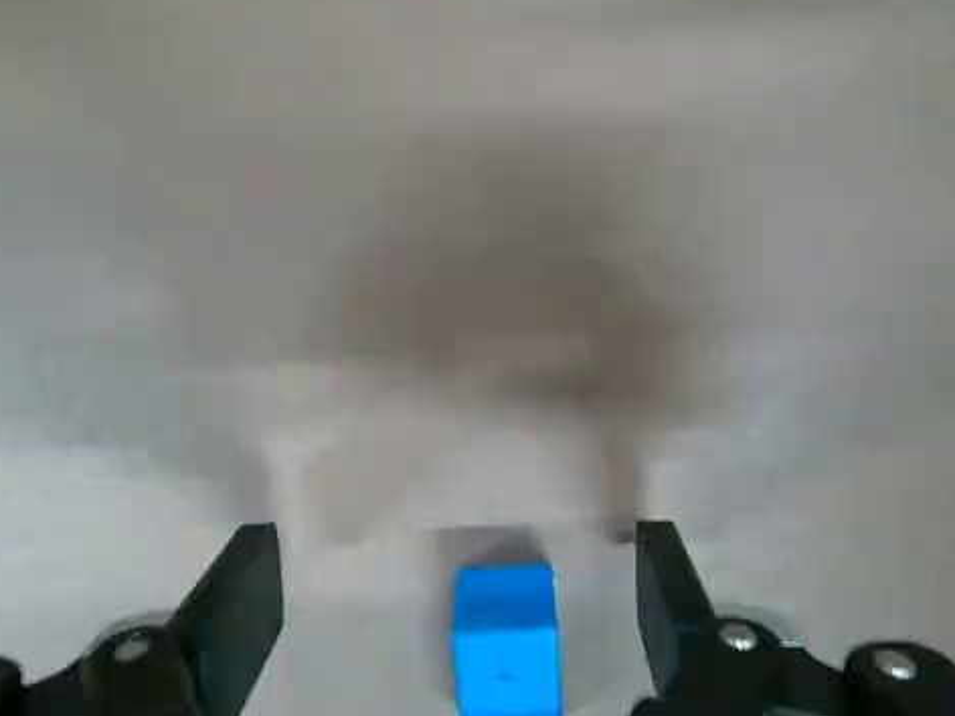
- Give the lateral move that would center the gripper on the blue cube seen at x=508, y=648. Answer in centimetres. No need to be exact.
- Right: 1 centimeter.
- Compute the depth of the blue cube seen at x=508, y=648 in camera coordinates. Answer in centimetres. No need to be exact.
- 14 centimeters.
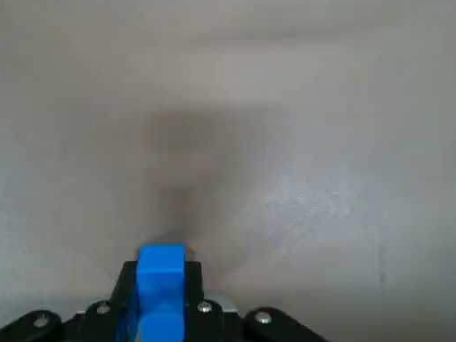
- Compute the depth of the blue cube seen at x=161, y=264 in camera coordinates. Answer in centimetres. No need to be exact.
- 14 centimeters.
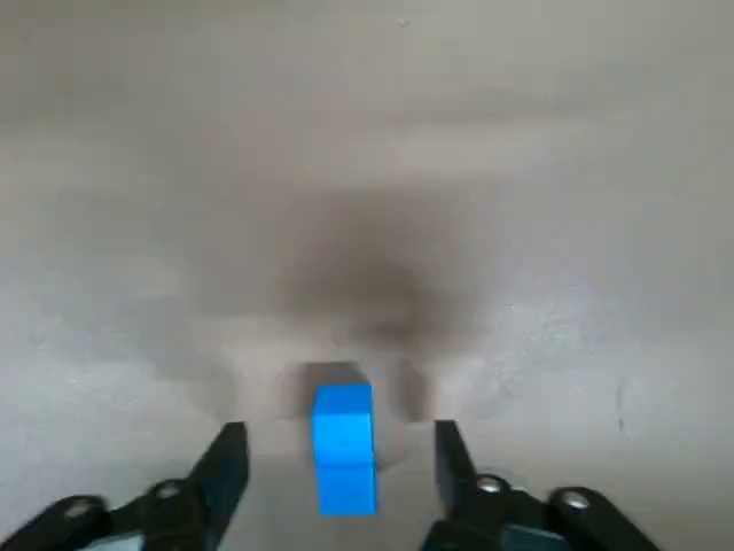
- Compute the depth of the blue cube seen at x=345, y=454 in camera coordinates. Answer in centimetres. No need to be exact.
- 14 centimeters.
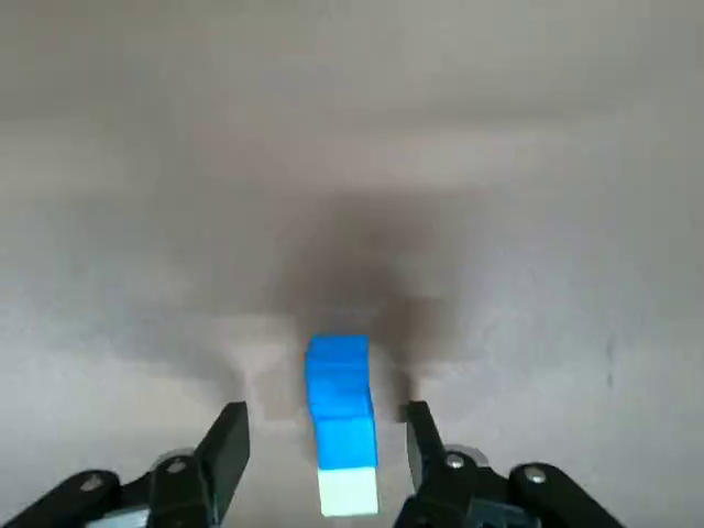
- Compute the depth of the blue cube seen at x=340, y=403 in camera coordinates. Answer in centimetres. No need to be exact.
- 13 centimeters.
